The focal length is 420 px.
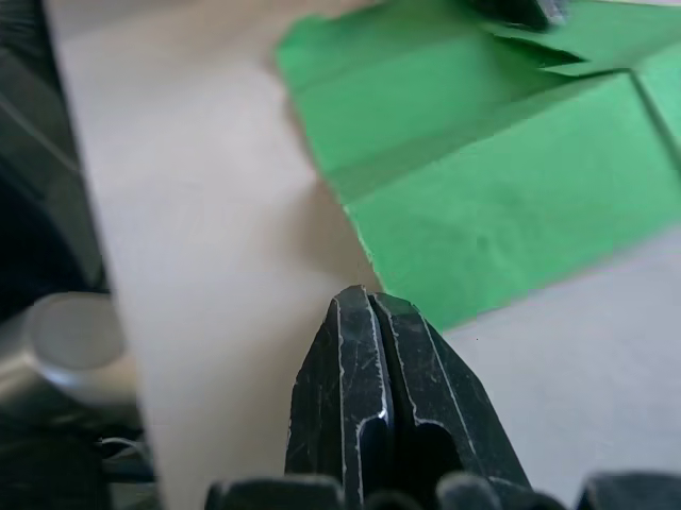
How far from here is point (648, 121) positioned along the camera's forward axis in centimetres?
11.2

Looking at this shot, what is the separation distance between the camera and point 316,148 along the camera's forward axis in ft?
0.44

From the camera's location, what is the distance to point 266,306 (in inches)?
4.32

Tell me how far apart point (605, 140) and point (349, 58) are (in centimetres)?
8.8

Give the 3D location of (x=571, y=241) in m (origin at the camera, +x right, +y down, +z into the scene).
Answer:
(0.059, -0.003, 0.105)

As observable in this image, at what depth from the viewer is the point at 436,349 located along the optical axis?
7.0 centimetres

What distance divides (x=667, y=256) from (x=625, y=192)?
0.064ft

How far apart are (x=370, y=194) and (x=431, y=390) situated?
0.183ft

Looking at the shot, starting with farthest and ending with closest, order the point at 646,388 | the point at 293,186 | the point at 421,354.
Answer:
the point at 293,186, the point at 646,388, the point at 421,354

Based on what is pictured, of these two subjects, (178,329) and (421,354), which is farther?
(178,329)

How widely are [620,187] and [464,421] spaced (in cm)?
8.6

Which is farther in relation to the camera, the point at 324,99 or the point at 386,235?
the point at 324,99

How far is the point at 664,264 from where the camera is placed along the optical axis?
10.6cm

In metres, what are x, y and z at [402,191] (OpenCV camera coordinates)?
(0.016, -0.015, 0.105)

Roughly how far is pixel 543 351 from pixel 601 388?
14mm

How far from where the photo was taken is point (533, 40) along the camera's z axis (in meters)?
0.14

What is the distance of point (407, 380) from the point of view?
6.3 cm

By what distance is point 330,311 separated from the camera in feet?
0.26

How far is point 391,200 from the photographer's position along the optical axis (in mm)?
105

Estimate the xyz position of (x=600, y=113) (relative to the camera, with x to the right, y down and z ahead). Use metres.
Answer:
(0.070, -0.038, 0.111)

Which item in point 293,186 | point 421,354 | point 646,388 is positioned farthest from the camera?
point 293,186

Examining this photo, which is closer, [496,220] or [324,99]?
[496,220]

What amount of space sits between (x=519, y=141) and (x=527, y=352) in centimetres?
5.4
